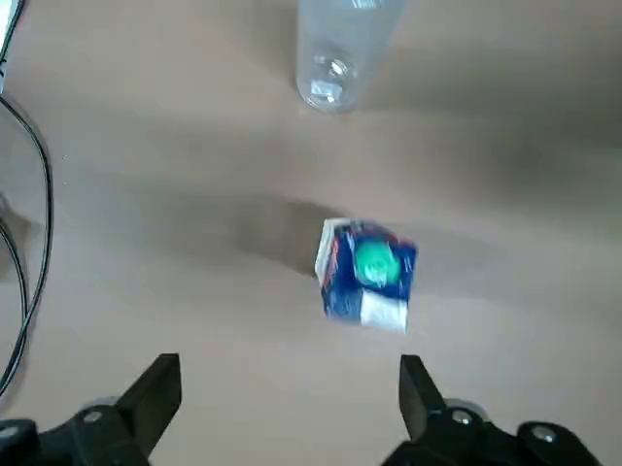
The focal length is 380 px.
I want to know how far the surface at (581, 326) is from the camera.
Approximately 53 cm.
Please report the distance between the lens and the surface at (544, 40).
Approximately 51 cm.
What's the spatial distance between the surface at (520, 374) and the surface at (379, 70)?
Approximately 47 cm.
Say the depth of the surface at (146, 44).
Approximately 48 cm.
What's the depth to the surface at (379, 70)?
Approximately 50 cm.
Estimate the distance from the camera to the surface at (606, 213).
Approximately 53 cm.
